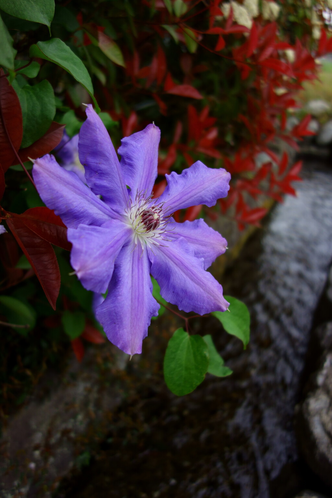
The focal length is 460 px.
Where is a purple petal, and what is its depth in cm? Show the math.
Location: (129, 301)
Edges: (125, 352), (133, 243)
Size in the image = sqrt((133 - 125)**2 + (352 - 243)**2) = 109 px
Physical size ~ 6.1 cm
Distance = focal length * physical size / size in the image = 460 * 6.1 / 109 = 25.7 cm
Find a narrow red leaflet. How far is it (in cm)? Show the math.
Location: (38, 257)
Edges: (16, 218), (54, 308)
Size in the image = sqrt((54 - 16)**2 + (308 - 218)**2) = 98 px
Physical size ~ 5.7 cm
Distance = focal length * physical size / size in the image = 460 * 5.7 / 98 = 26.8 cm
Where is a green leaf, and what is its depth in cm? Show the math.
Location: (64, 62)
Edges: (38, 41), (99, 107)
Size in the image = sqrt((99 - 38)**2 + (107 - 41)**2) = 90 px
Physical size ~ 5.1 cm
Distance = focal length * physical size / size in the image = 460 * 5.1 / 90 = 26.1 cm
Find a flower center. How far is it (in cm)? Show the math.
Location: (147, 219)
Edges: (136, 194), (158, 245)
Size in the image = sqrt((158 - 136)**2 + (245 - 194)**2) = 56 px
Physical size ~ 3.5 cm
Distance = focal length * physical size / size in the image = 460 * 3.5 / 56 = 28.8 cm
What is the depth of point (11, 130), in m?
0.265
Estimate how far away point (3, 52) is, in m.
0.217
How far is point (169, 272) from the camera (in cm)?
28.3
